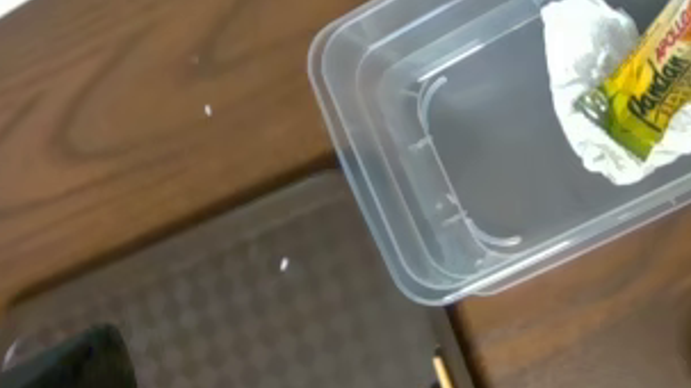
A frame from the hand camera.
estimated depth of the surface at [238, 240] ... 455 mm
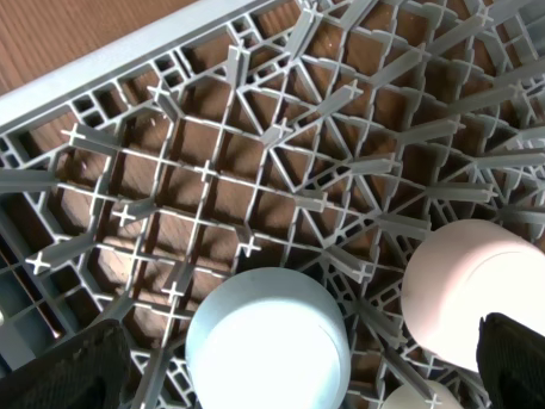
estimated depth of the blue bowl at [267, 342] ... 248 mm
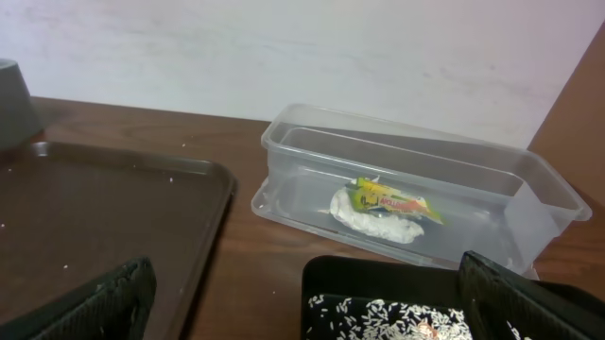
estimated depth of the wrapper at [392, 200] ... 340 mm
